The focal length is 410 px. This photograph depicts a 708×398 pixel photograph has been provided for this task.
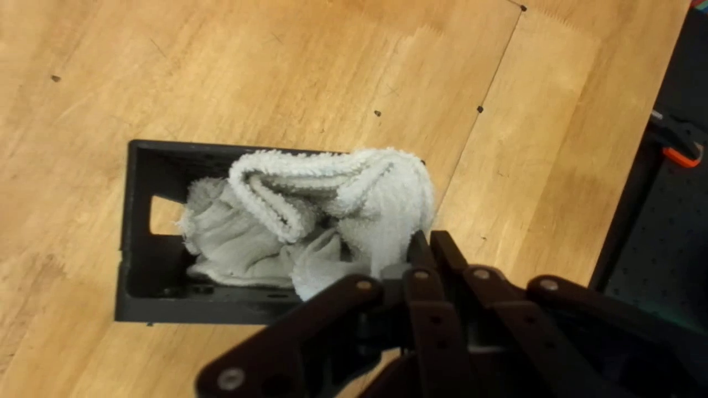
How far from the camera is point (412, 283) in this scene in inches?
4.83

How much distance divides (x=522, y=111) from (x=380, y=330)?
287mm

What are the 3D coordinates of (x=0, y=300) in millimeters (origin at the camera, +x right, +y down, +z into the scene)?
(-249, 70, 285)

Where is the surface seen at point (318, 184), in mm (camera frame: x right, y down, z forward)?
(-17, -8, 187)

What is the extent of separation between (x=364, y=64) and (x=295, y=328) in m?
0.275

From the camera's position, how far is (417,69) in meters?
0.339

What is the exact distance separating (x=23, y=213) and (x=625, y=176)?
1.568 ft

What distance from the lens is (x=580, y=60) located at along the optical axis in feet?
1.175

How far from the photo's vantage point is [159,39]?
1.031 ft

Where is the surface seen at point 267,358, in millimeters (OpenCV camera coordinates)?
(-19, 35, 90)

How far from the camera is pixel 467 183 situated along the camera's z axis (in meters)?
0.335

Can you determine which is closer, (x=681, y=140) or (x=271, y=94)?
(x=271, y=94)

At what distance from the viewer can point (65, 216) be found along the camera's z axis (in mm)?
295

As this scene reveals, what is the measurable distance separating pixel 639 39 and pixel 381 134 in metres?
0.256

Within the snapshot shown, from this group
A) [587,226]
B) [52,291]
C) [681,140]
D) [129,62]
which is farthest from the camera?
[681,140]

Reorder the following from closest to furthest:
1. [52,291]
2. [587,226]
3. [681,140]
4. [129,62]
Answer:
[52,291]
[129,62]
[587,226]
[681,140]

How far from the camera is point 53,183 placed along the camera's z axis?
296 millimetres

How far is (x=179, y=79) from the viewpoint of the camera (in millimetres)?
314

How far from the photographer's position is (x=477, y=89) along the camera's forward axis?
34.4cm

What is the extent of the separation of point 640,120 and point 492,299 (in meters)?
0.342

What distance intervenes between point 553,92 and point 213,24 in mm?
289

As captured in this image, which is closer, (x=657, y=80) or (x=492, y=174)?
(x=492, y=174)

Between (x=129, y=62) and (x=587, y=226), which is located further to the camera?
(x=587, y=226)
